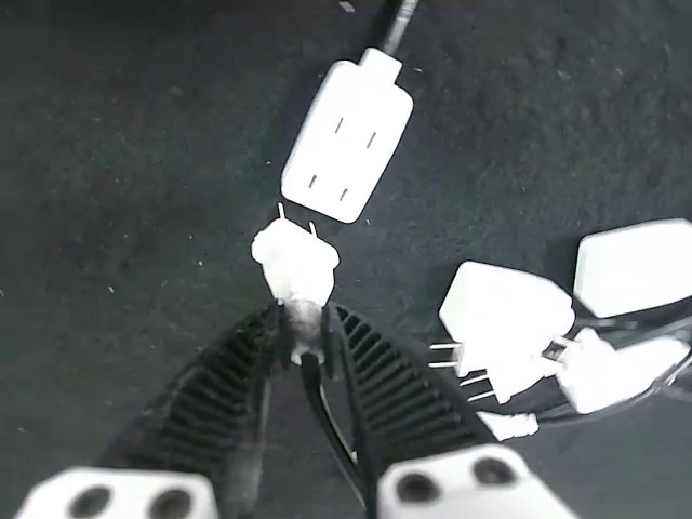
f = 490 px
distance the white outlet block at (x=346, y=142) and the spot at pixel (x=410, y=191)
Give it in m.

Best guess: 0.041 m.

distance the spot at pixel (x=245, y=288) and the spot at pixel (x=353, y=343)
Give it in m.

Best guess: 0.105 m.

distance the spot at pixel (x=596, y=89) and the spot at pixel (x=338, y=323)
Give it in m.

Best guess: 0.139 m.

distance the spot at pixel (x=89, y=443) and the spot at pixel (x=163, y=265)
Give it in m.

Best guess: 0.112 m.

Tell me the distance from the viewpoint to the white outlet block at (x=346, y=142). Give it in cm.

Its depth is about 16.8 cm.

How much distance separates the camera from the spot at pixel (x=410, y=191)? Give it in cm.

19.7 cm or so.

